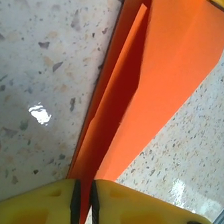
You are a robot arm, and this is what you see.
| lateral and vertical gripper move to the orange paper at (168, 62) | Right: 3.5 centimeters, up: 3.5 centimeters. |
| lens-to-orange paper at (168, 62) distance | 10.9 centimeters. |
